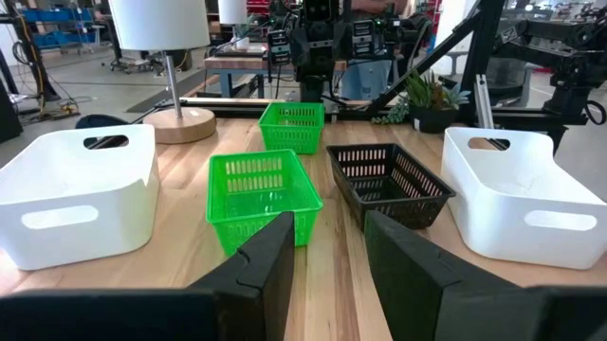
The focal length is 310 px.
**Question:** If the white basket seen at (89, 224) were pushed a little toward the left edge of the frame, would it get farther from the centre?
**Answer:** Yes.

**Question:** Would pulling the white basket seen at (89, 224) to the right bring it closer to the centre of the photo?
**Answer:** Yes.

